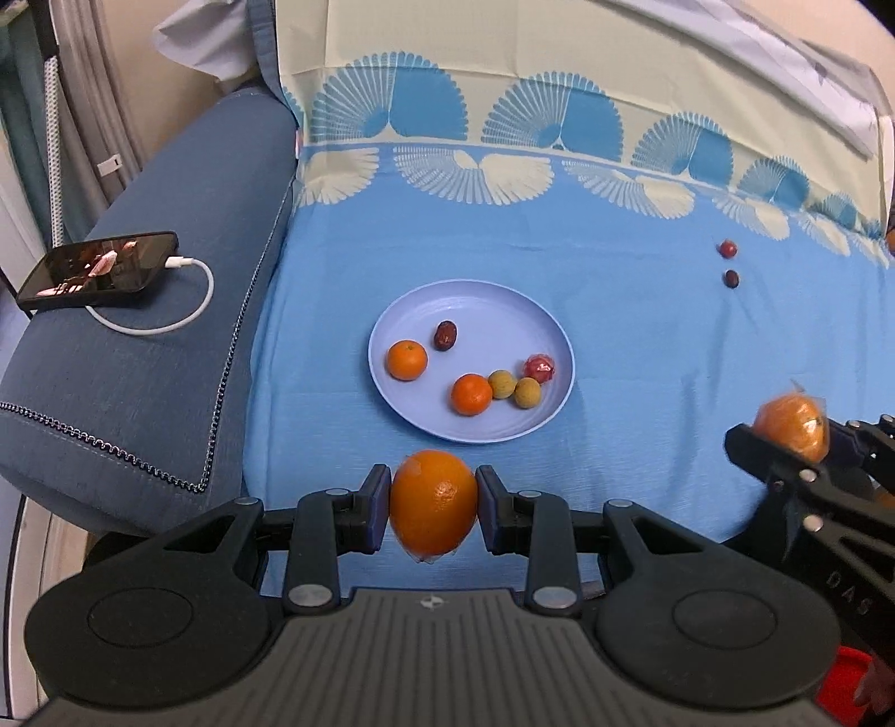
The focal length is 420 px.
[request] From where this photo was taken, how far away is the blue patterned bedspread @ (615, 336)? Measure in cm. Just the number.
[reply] 45.3
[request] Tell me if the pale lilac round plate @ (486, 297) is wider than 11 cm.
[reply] yes
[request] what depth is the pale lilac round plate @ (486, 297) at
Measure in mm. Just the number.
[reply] 463
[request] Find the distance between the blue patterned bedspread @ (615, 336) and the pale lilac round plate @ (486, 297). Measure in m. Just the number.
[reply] 0.158
